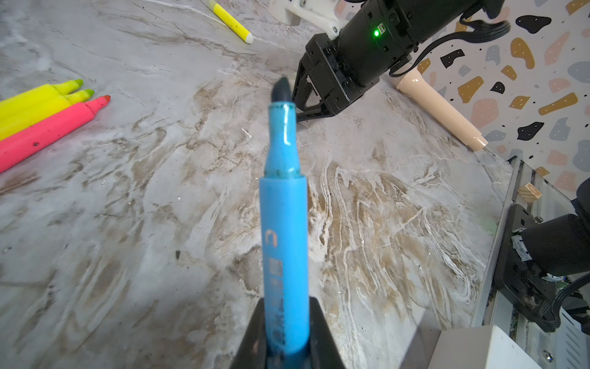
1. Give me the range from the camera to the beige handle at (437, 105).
approximately 430 mm
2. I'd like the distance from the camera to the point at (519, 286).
approximately 255 mm
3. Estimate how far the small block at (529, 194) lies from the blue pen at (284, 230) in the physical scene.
approximately 558 mm
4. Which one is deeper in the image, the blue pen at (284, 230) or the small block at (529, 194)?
the small block
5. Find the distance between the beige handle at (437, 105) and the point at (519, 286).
approximately 327 mm
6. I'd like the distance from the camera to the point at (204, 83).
approximately 277 mm
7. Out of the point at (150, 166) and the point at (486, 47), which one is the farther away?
the point at (486, 47)
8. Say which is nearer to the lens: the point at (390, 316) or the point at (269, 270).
the point at (269, 270)
